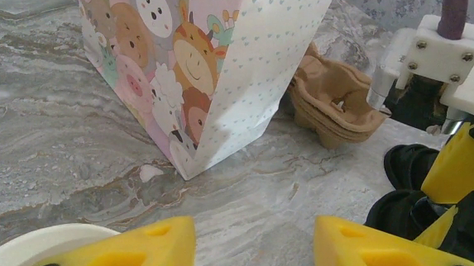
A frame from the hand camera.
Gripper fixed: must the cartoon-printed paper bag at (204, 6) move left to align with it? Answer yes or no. No.
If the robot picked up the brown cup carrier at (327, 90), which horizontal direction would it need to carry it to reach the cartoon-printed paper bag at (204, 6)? Left.
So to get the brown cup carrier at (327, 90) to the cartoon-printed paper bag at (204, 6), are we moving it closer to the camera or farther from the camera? Closer.
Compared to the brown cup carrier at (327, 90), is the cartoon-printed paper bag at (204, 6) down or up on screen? Up.
